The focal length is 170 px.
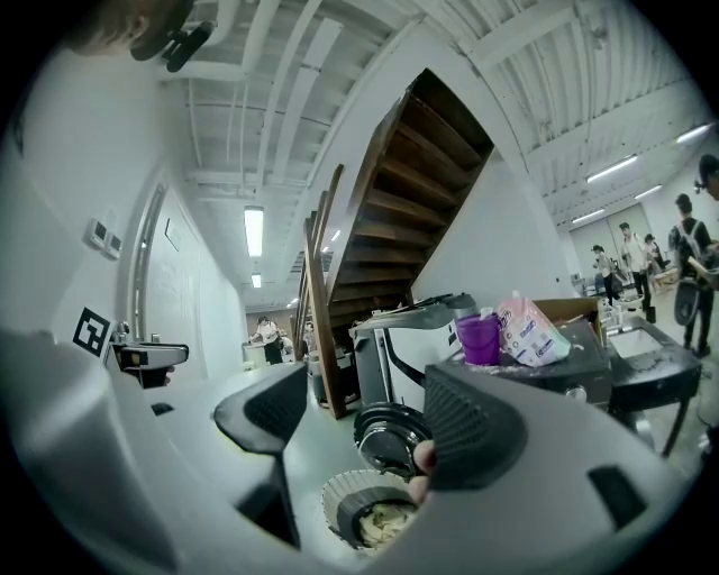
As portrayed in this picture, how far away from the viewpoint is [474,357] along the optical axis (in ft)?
1.724

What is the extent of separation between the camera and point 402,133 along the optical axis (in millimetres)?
912

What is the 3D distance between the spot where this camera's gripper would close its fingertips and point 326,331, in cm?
174.2

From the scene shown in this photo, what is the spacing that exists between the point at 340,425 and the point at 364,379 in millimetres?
868

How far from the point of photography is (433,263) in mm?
2062

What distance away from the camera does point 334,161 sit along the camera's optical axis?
1.196 m

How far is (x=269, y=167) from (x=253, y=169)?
0.130m

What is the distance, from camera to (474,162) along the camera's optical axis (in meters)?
1.355

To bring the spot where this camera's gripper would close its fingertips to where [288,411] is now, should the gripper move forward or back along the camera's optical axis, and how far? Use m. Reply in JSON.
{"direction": "back", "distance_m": 0.039}

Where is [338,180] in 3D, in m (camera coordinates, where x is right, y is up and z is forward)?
(-0.245, 0.919, 1.355)

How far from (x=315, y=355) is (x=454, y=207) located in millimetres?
2440

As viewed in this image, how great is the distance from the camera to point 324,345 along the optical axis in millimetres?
1691

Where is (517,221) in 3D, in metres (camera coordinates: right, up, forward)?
(1.480, 0.610, 1.279)

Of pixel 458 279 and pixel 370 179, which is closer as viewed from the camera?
pixel 370 179

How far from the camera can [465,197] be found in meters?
1.598

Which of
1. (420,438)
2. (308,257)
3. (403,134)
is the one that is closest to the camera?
(420,438)

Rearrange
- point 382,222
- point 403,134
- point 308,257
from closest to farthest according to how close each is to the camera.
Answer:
point 403,134
point 382,222
point 308,257

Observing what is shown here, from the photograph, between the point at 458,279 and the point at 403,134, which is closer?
the point at 403,134

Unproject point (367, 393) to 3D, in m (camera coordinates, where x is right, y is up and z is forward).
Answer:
(0.011, -0.772, 1.069)

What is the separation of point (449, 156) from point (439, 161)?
0.825 feet

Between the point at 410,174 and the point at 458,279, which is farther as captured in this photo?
the point at 458,279

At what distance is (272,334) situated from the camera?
3893mm

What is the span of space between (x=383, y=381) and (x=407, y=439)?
439 mm

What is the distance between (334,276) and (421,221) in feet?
3.476

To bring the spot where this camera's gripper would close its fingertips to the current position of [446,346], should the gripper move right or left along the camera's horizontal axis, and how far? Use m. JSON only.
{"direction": "right", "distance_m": 0.460}

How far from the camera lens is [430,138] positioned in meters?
1.093

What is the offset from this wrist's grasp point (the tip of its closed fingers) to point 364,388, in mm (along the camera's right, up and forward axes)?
(-6, -690, 990)
